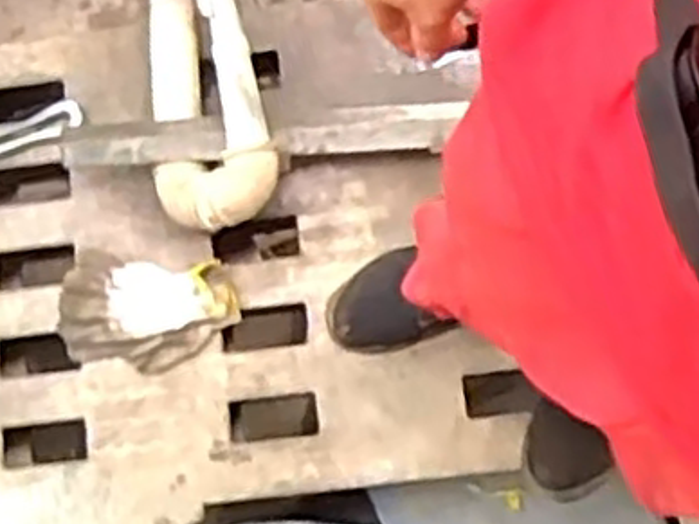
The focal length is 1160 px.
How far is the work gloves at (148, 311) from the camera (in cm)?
142.1
